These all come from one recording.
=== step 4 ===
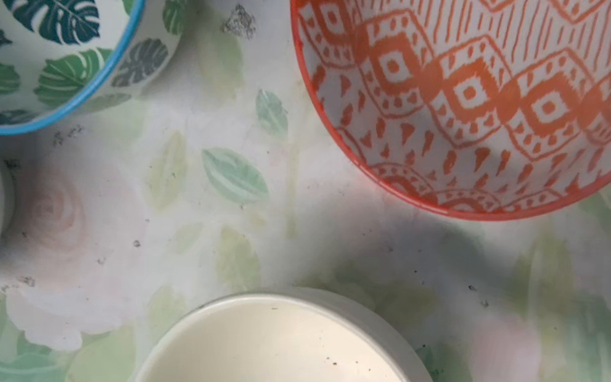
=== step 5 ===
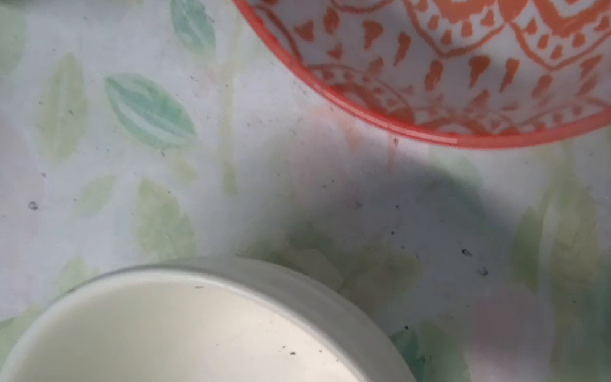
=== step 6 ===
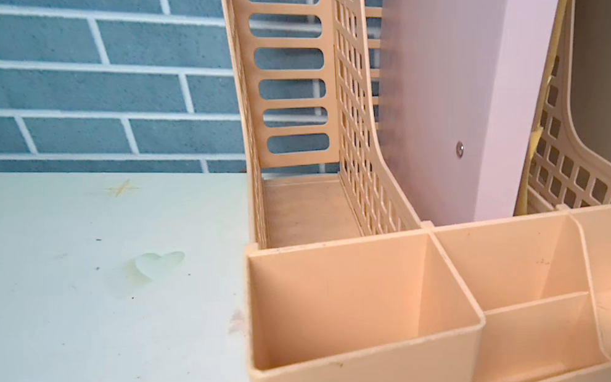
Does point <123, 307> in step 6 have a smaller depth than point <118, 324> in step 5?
No
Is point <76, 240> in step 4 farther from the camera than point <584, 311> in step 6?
Yes
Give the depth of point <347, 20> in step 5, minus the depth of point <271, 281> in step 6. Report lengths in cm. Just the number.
-7.1
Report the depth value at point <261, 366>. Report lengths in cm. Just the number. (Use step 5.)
14.0
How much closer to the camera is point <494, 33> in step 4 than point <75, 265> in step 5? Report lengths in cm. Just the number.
3.4
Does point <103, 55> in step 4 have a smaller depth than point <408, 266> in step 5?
No
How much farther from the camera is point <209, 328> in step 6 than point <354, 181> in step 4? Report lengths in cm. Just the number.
10.5
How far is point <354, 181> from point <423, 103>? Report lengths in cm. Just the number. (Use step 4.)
4.6
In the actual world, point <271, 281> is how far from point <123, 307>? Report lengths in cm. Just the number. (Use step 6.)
17.9
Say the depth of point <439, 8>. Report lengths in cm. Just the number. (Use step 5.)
11.9
